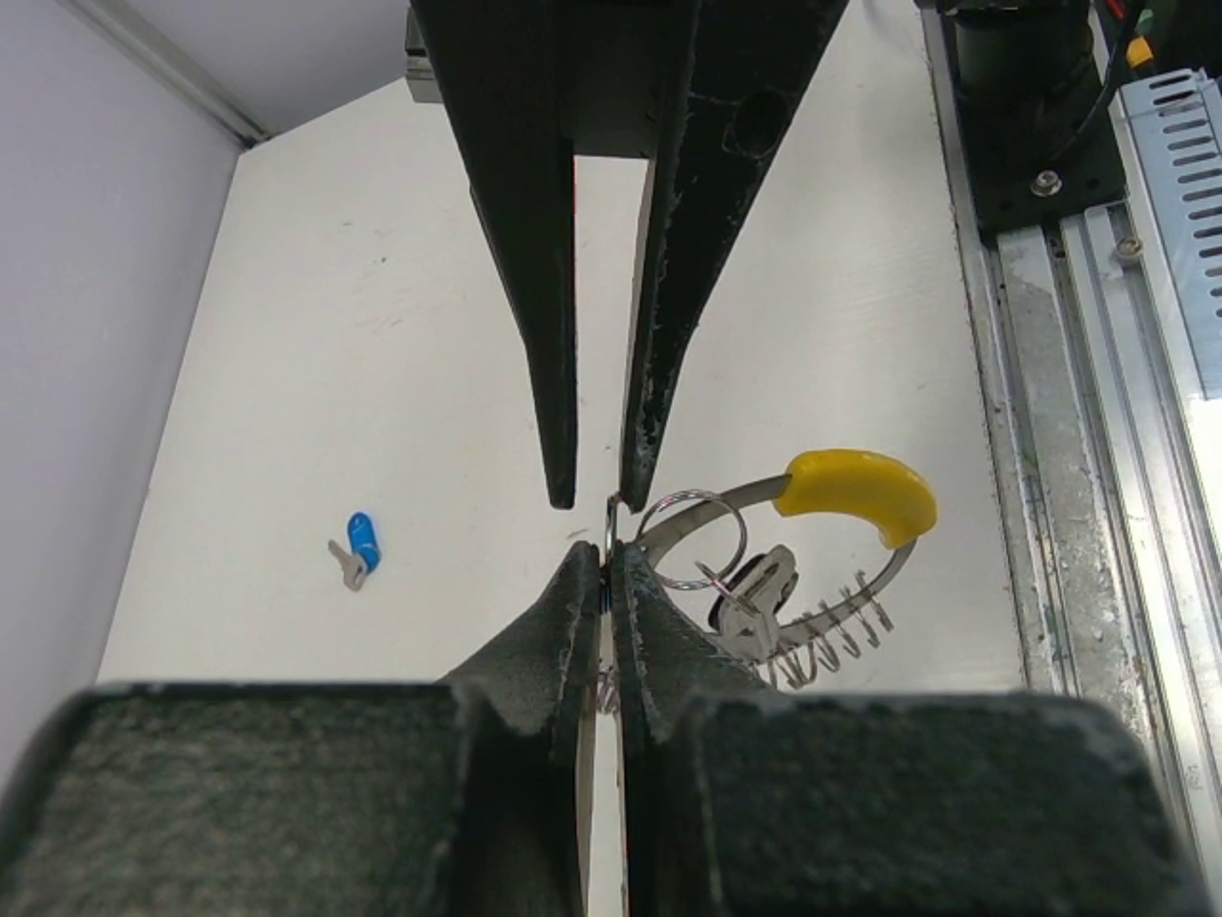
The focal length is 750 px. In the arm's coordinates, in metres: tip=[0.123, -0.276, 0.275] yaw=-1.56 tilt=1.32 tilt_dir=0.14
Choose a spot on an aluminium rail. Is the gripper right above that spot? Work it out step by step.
Aluminium rail: at (1070, 480)
Spot straight below the gripper: (858, 696)
Error right in the image ~ 0.108 m
Error up in the image ~ 0.092 m
Image right, in the arm's axes = (cos(yaw), sin(yaw)) = (cos(-1.56), sin(-1.56)) = (0.011, -1.000)
Image up, in the arm's axes = (-sin(yaw), cos(yaw)) = (1.000, 0.011)
Move = error right * image right + error up * image up = 0.108 * (0.011, -1.000) + 0.092 * (1.000, 0.011) = (0.093, -0.107) m
Target = tip + move = (0.123, -0.276) + (0.093, -0.107) = (0.216, -0.383) m
Length of the move = sqrt(0.093**2 + (-0.107)**2) = 0.142 m
Lined up (within 0.02 m)? 0.142 >= 0.02, so no
